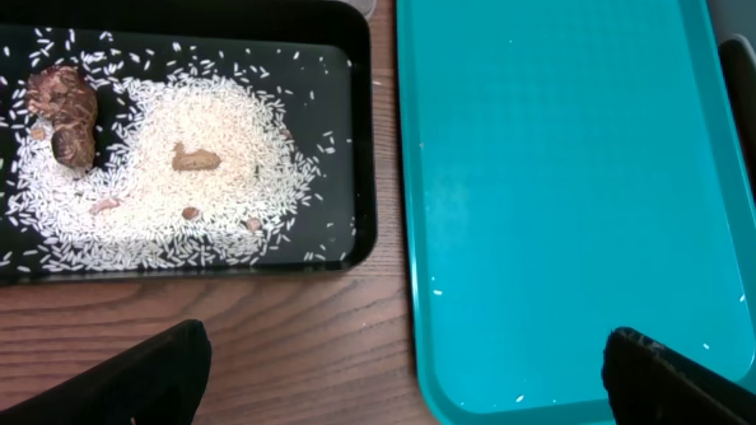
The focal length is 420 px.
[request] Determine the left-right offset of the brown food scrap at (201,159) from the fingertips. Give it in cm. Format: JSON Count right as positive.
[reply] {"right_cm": -13.6}
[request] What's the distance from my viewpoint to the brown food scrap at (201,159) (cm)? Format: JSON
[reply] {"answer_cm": 27.1}
